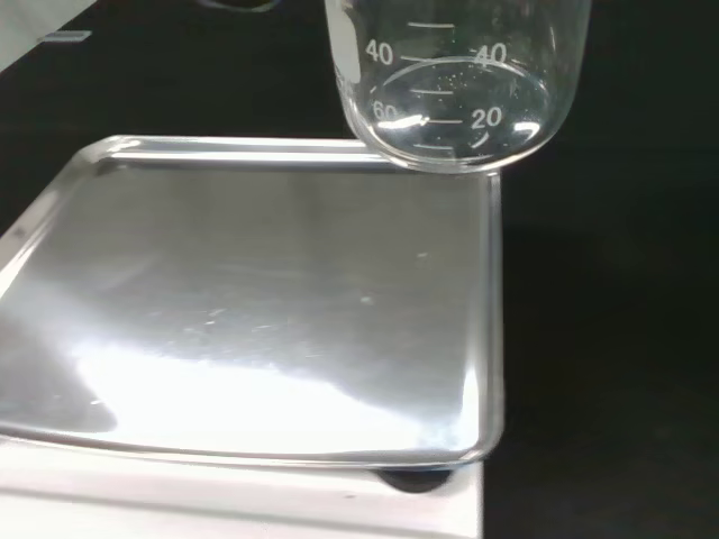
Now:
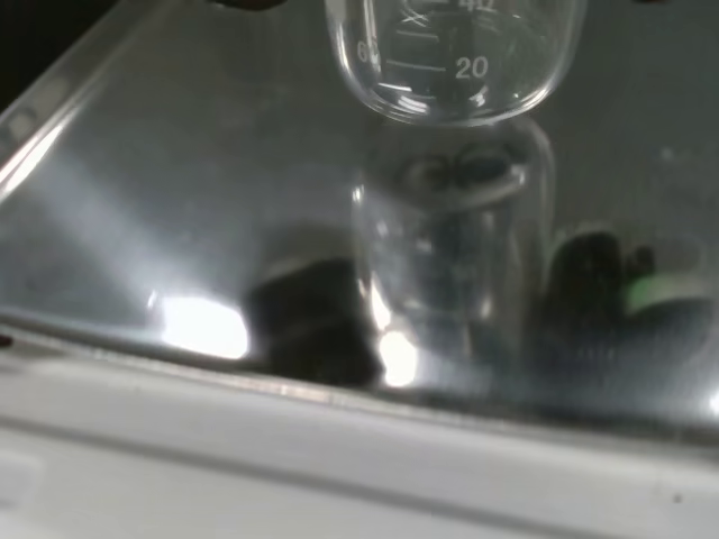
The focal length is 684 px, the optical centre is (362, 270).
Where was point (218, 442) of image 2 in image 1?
[84, 490]
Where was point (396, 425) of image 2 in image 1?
[192, 471]
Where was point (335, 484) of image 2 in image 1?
[151, 508]
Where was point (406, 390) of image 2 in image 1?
[196, 450]
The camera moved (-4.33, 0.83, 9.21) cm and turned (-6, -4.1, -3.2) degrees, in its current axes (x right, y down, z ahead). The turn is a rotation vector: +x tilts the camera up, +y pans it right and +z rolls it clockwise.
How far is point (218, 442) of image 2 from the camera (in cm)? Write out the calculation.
Same point in image 1: (84, 490)
Lens distortion: small
With the camera's turn undone = (84, 490) rotated by (6, 4.1, 3.2) degrees = (137, 395)
Disparity in x = 137 - 218 = -81 px
Pixels from centre = 137 - 362 = -225 px
Depth = (focal length * move right - pixels from centre * move ahead) / disparity = (684 * (-4.33) - (-225) * 9.21) / (-81) = (-2961.72 - (-2072.25)) / (-81) = -889.47 / (-81) = 11.0 cm
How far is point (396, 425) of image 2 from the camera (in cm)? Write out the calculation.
Same point in image 1: (192, 471)
Lens distortion: small
With the camera's turn undone = (192, 471) rotated by (6, 4.1, 3.2) degrees = (238, 385)
Disparity in x = 238 - 396 = -158 px
Pixels from centre = 238 - 362 = -124 px
Depth = (focal length * move right - pixels from centre * move ahead) / disparity = (684 * (-4.33) - (-124) * 9.21) / (-158) = (-2961.72 - (-1142.04)) / (-158) = -1819.68 / (-158) = 11.5 cm
